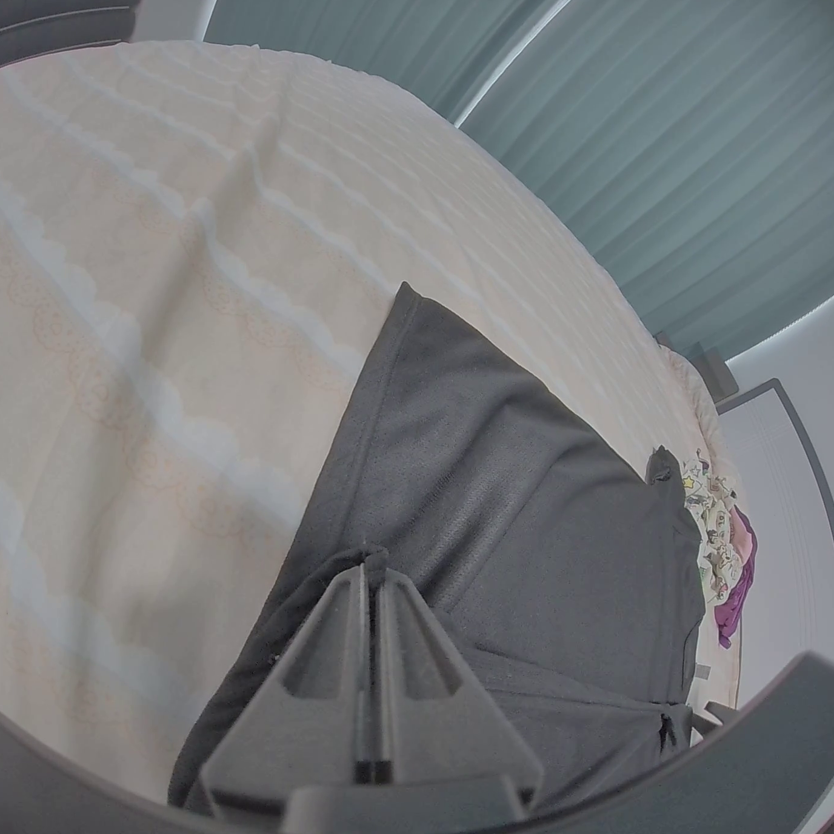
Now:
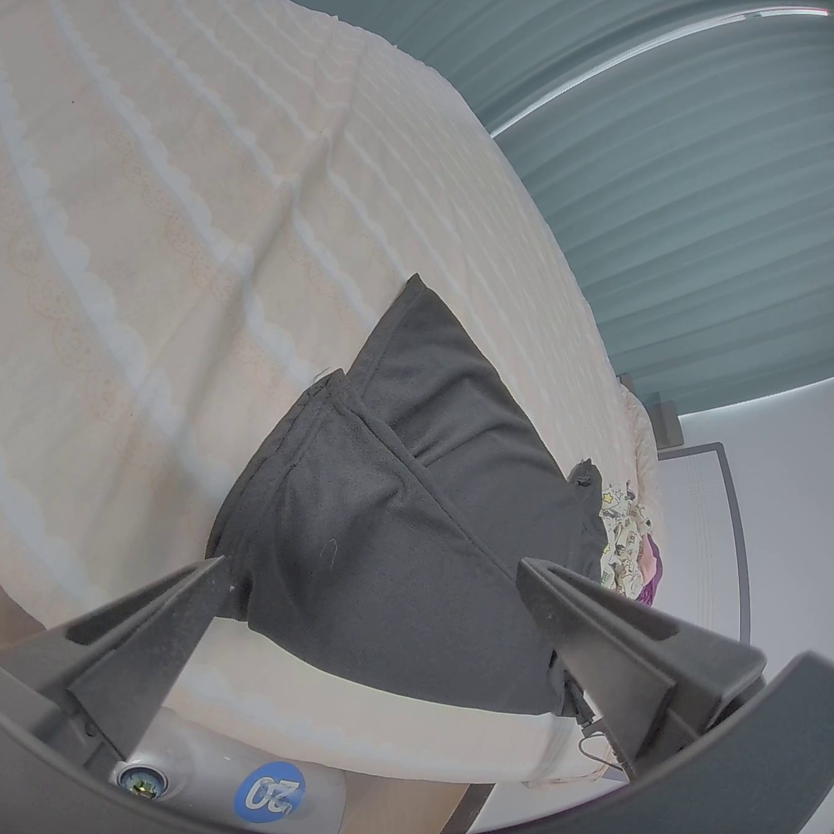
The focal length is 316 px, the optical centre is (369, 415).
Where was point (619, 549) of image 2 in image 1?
[711, 536]
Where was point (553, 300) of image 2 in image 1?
[572, 275]
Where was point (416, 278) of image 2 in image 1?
[405, 289]
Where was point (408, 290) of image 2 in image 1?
[398, 308]
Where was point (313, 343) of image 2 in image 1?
[264, 428]
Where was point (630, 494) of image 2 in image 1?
[704, 465]
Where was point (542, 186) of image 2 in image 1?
[521, 163]
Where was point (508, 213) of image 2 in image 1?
[496, 194]
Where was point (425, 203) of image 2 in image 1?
[398, 200]
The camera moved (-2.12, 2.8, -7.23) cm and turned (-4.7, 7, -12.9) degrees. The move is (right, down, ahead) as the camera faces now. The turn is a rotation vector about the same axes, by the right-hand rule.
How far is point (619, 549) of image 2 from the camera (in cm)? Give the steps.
Same point in image 1: (711, 536)
Lens distortion: too large to triangulate
Depth by eye: about 52.8 cm
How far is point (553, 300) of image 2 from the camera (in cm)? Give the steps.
Same point in image 1: (572, 275)
Lens distortion: too large to triangulate
Depth by eye: about 64.3 cm
